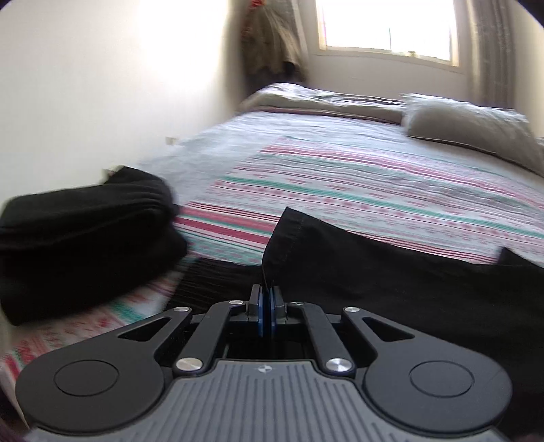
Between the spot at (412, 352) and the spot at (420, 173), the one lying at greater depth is the spot at (420, 173).
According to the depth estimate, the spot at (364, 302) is 19.8cm from the camera.
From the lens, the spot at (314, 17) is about 164.1cm away.
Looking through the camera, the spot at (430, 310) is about 18.0cm away.
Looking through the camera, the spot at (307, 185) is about 43.4cm away.
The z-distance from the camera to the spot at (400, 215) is 33.8cm.
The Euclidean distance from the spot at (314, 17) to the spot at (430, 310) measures 246.7cm.
